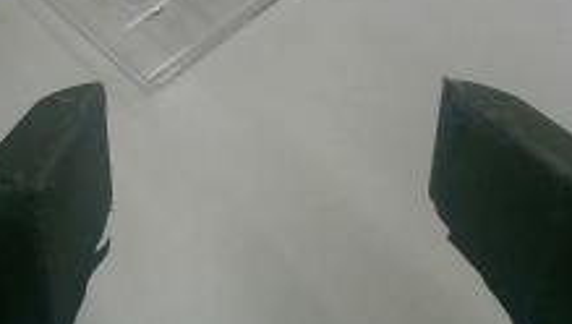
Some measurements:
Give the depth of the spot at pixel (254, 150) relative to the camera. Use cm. Close to 19.5 cm.
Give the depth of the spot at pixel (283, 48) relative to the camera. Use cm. Close to 21.8 cm.
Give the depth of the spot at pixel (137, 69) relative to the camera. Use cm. Close to 21.5 cm.
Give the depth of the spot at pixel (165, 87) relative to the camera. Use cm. Close to 21.3 cm.
